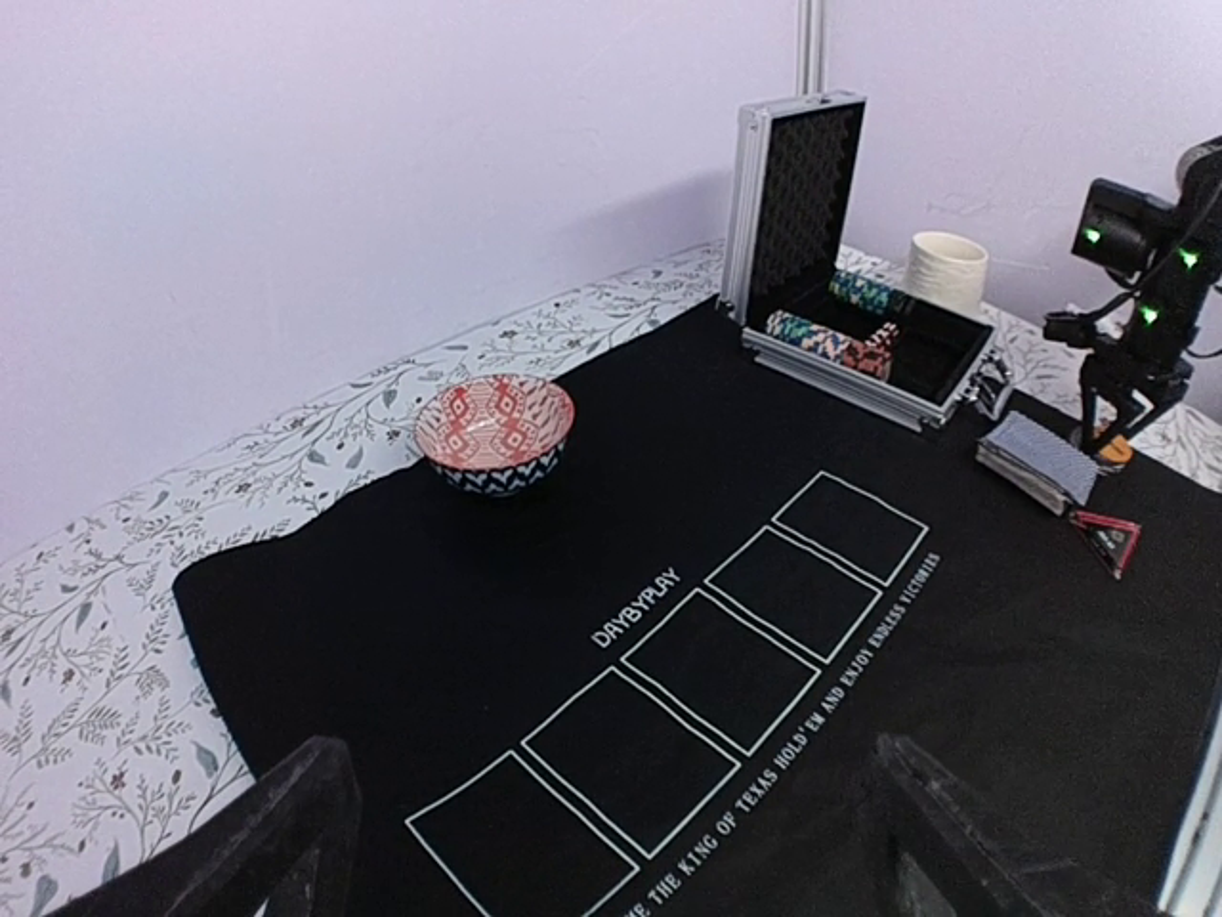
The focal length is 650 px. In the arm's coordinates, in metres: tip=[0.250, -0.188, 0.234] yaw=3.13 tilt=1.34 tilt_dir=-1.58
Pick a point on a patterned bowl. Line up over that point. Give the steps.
Patterned bowl: at (493, 430)
Where the gripper would land: below the picture
Offset right in the picture ≈ -0.095 m
Offset up in the picture ≈ 0.372 m
Picture right, in the arm's axes = (cos(yaw), sin(yaw)) = (cos(3.13), sin(3.13)) = (-1.000, 0.012)
Picture up, in the arm's axes = (-sin(yaw), cos(yaw)) = (-0.012, -1.000)
Move = offset right · picture right + offset up · picture up = -0.095 · (-1.000, 0.012) + 0.372 · (-0.012, -1.000) = (0.091, -0.373) m
Goal = tip + move = (0.250, -0.188) + (0.091, -0.373) = (0.341, -0.561) m
Distance to move = √(0.091² + (-0.373)²) = 0.384 m
Lined up already (within 0.02 m)? 0.384 ≥ 0.02, so no
